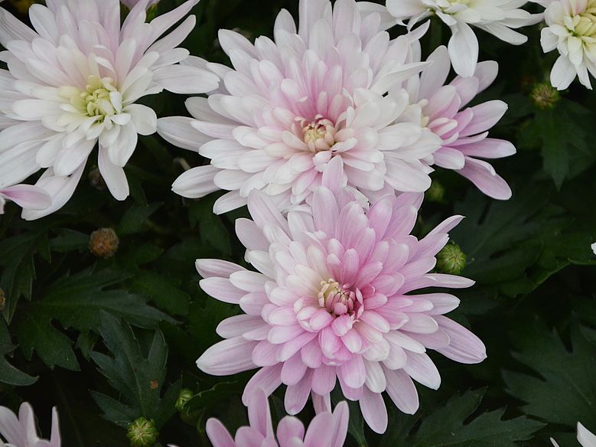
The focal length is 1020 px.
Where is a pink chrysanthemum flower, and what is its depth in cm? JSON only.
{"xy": [337, 301], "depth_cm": 24.2}
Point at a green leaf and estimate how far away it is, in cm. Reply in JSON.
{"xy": [474, 429], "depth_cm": 26.1}
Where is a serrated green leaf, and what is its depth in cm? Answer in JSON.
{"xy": [77, 314], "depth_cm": 27.0}
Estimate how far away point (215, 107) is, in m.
0.25
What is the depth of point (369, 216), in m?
0.24
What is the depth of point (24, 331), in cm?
27.1
